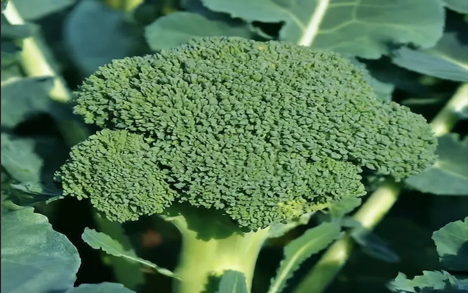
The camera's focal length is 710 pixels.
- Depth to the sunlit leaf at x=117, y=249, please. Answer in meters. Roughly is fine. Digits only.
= 0.32
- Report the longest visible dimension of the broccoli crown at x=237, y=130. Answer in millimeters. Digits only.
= 152
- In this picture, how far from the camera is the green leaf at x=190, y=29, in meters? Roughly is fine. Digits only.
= 0.39
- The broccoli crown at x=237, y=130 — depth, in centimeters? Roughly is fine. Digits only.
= 30
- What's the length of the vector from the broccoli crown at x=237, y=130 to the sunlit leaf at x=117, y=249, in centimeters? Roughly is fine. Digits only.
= 8
